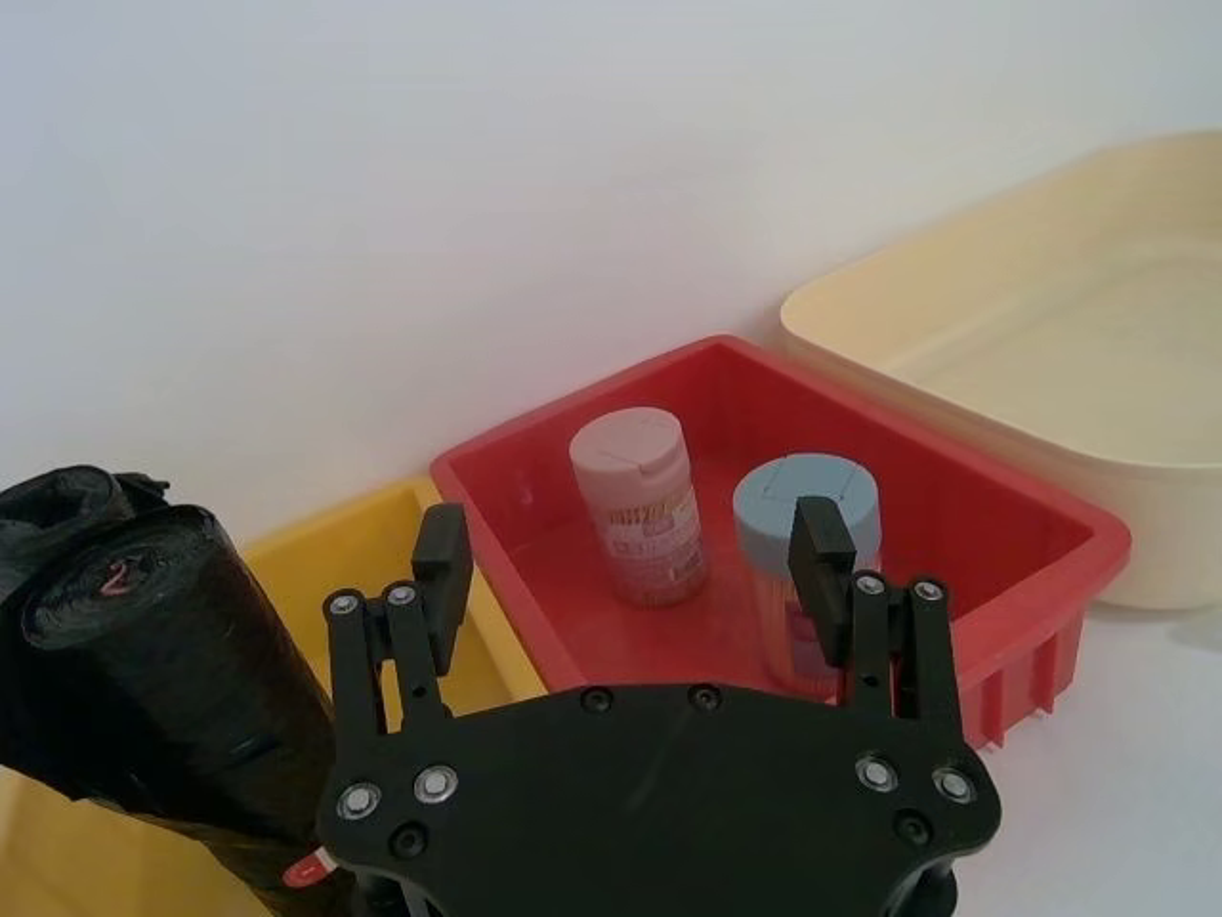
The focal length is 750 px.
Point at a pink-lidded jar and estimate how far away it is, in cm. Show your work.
Pixel: (631, 453)
Opposite edges: (617, 411), (668, 603)
Span in pixels = sqrt((668 - 617)**2 + (603 - 411)**2) = 199 px
True span ~ 9.6 cm
Depth = focal length * true span / span in pixels = 750 * 9.6 / 199 = 36.2 cm
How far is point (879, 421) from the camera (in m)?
0.338
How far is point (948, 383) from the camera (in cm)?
50.3
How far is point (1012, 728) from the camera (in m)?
0.285
